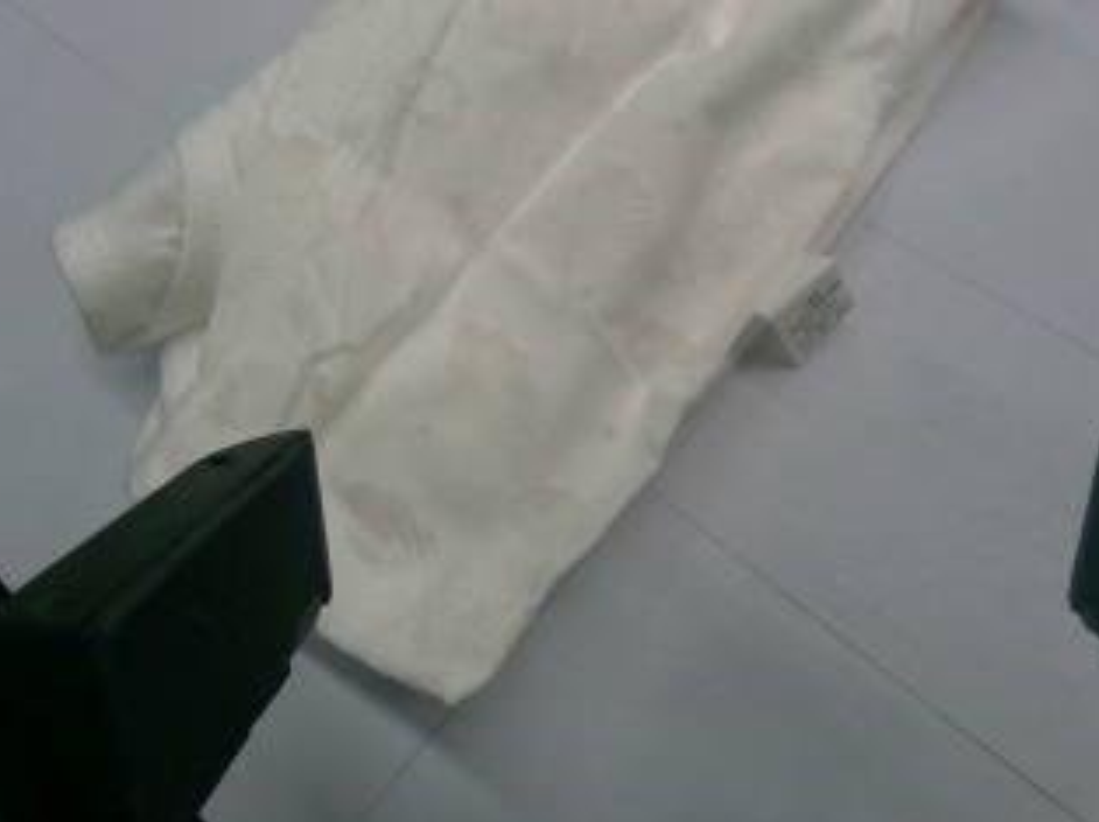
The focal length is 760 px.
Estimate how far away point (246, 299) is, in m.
0.157
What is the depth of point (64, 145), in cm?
21.9
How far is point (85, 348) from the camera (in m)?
0.187
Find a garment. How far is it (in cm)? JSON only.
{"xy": [449, 253], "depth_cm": 16.6}
